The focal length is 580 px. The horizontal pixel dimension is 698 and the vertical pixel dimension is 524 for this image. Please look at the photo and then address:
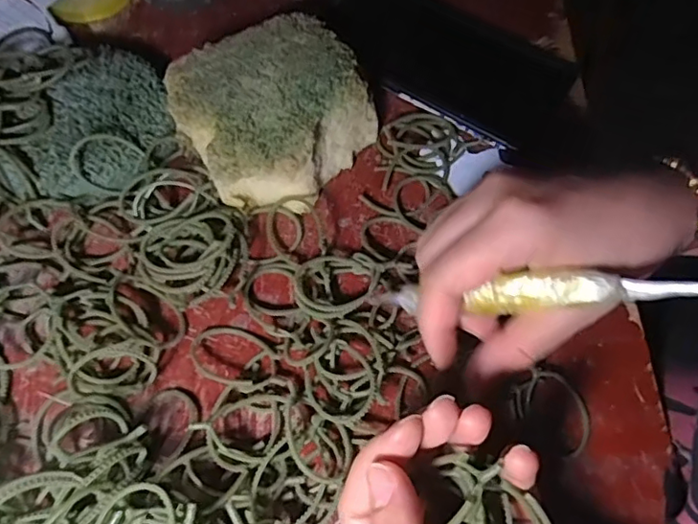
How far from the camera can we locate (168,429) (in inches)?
11.32

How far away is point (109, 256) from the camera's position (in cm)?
32.7

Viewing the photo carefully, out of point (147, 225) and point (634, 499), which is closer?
point (634, 499)

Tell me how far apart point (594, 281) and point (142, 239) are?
9.12 inches

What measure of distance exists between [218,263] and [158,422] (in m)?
0.082

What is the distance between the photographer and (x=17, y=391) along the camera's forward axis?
30.0 centimetres

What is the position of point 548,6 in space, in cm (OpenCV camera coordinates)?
(14.0, -18.0, 39.3)

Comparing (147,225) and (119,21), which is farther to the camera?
(119,21)

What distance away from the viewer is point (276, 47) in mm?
331

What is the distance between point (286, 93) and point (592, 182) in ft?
0.558

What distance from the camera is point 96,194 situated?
1.086 ft

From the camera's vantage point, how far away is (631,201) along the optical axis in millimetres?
232

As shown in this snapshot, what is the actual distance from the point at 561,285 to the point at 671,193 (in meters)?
0.066

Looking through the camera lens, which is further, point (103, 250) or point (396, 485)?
point (103, 250)

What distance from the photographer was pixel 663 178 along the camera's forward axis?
0.244 metres

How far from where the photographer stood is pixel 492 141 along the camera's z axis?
1.125ft

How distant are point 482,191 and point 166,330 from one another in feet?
0.584

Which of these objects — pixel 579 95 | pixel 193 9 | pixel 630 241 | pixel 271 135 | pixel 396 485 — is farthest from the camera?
pixel 193 9

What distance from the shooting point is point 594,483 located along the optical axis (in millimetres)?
267

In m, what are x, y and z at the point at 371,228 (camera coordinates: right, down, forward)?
(0.014, -0.019, 0.326)

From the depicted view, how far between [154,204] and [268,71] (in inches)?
3.82

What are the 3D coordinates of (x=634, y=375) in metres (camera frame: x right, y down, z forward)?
(0.147, 0.059, 0.286)

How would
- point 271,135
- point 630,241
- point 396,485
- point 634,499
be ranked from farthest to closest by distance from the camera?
1. point 271,135
2. point 634,499
3. point 630,241
4. point 396,485
